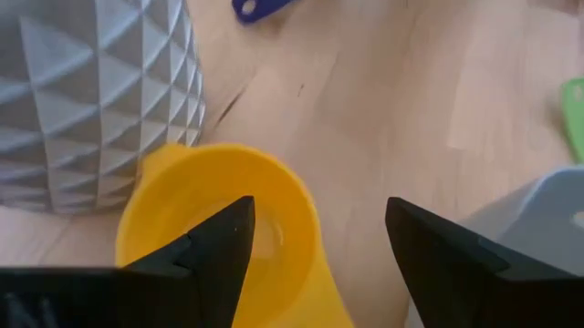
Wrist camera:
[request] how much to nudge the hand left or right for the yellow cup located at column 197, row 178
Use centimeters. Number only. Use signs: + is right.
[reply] -5.4
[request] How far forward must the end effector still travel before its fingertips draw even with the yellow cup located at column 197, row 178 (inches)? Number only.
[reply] 1.2
